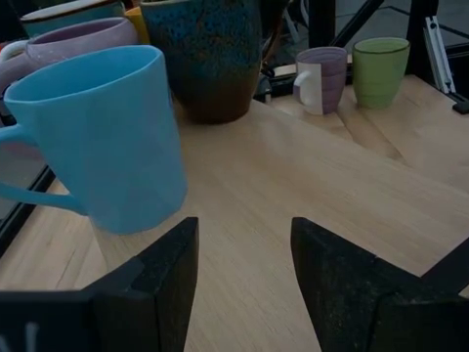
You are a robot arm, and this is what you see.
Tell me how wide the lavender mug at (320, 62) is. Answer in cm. 8.7 centimeters or so.
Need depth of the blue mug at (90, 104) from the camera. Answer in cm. Roughly 14.8 centimeters from the viewpoint.
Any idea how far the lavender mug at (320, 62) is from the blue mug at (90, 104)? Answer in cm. It's about 47.9 centimeters.
